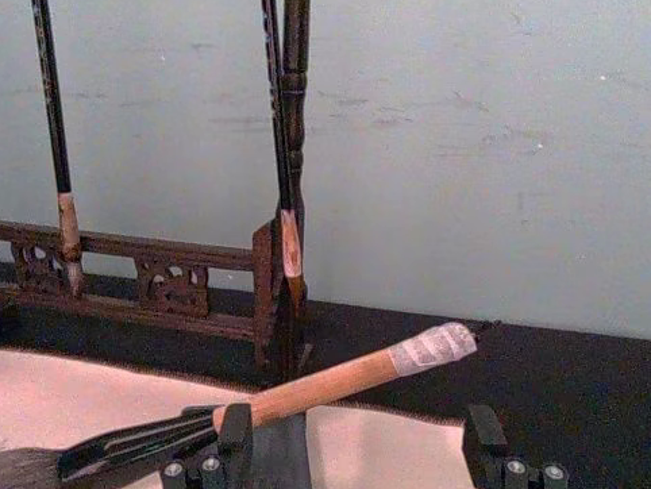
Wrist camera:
The image puts the brush @ column 312, row 395 at a depth of 227 millimetres.
Of the two, point column 231, row 295 and point column 393, row 72, the one nearest the camera is point column 393, row 72.
Checking point column 443, row 415 against point column 89, row 52, the one with less depth is point column 443, row 415.
The z-distance from the camera to point column 239, row 164 is 476 millimetres.
Relative to the camera, point column 408, row 246 sits at a depth of 465 millimetres.
By my estimate, point column 336, row 211 is 470 millimetres from the camera.
